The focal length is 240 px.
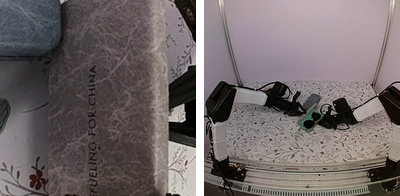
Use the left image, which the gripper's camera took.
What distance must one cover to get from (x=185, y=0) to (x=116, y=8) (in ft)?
0.30

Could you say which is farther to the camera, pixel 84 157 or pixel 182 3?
pixel 182 3

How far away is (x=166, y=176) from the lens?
9.7 cm

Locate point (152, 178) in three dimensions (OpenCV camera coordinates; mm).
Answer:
(22, 34, 94)

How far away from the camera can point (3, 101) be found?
0.446 ft

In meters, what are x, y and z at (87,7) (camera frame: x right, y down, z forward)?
(-0.006, -0.047, 0.119)

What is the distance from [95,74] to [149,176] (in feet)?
0.17

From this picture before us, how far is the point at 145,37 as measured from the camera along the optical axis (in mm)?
100

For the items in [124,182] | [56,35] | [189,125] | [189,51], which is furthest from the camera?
[189,51]

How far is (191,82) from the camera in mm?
183

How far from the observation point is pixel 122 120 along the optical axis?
10.3 cm

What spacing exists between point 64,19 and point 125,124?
0.221 ft

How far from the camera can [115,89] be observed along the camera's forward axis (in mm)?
106

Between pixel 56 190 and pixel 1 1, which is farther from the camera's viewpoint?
pixel 56 190

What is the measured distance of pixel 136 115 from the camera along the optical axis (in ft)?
0.33

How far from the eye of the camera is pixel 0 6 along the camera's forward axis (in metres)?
0.10

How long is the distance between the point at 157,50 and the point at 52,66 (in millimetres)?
59

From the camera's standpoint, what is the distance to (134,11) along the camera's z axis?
10.3 centimetres

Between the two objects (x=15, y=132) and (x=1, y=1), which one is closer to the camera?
(x=1, y=1)

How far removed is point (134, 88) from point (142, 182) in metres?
0.04

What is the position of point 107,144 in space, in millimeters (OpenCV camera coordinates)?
(4, 21, 107)

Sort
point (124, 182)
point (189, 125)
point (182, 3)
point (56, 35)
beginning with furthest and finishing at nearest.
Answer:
point (189, 125)
point (182, 3)
point (56, 35)
point (124, 182)
